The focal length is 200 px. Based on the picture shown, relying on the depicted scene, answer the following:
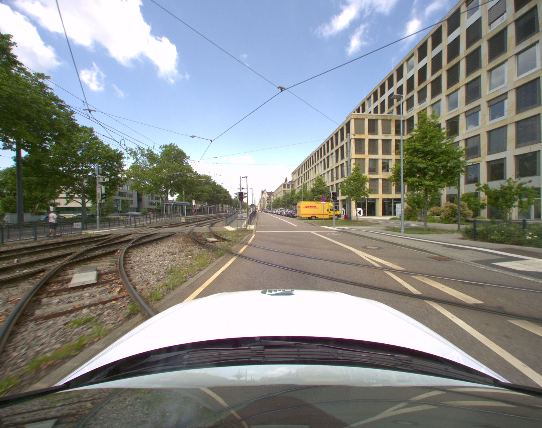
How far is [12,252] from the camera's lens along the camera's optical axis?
8.71 m

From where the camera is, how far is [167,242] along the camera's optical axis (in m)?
10.3

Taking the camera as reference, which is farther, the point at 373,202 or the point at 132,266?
the point at 373,202

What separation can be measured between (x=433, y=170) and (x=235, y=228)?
13.3m

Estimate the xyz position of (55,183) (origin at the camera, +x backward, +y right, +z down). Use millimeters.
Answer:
(-24243, -26227, -3500)

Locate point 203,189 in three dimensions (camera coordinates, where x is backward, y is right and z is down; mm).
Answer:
(-76254, -26959, -8655)

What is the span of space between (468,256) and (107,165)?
128 ft

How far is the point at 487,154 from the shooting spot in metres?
25.2

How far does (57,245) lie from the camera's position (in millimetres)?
9249

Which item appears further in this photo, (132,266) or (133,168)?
(133,168)

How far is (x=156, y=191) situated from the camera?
56827mm

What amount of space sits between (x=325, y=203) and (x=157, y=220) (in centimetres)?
2344

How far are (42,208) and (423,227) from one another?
180 ft

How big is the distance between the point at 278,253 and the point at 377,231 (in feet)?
26.3

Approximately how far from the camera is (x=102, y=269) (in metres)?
5.46

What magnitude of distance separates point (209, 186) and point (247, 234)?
237 feet

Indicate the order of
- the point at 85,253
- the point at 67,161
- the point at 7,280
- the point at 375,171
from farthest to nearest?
the point at 375,171
the point at 67,161
the point at 85,253
the point at 7,280

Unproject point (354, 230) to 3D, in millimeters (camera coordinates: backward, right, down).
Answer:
(-12339, 4873, 1079)

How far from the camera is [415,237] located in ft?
30.2

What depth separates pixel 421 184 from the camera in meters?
12.9

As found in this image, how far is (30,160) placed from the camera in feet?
78.9

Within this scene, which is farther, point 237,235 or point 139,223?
point 139,223

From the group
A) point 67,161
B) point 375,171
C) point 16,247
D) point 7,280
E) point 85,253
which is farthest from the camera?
point 375,171
